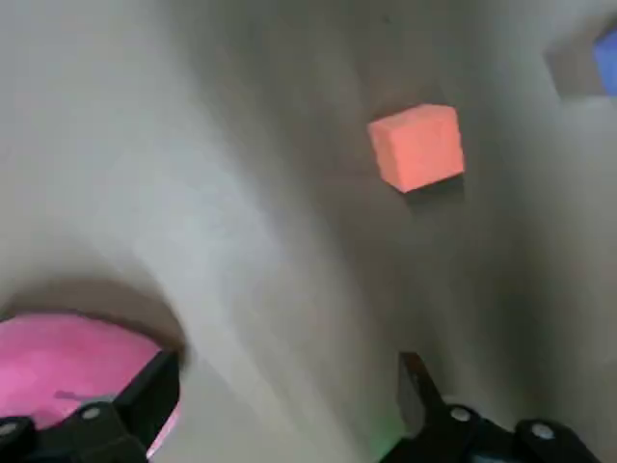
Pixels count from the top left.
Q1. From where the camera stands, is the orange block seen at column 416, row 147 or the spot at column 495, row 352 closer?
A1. The orange block seen at column 416, row 147

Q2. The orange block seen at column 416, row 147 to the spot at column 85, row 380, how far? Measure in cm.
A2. Approx. 34.8 cm

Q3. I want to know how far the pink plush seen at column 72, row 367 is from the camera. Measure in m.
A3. Approx. 0.312 m

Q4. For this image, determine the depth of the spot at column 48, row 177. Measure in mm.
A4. Approx. 345 mm

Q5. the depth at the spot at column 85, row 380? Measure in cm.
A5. Approx. 31.1 cm

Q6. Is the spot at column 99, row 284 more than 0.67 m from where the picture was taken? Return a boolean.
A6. False

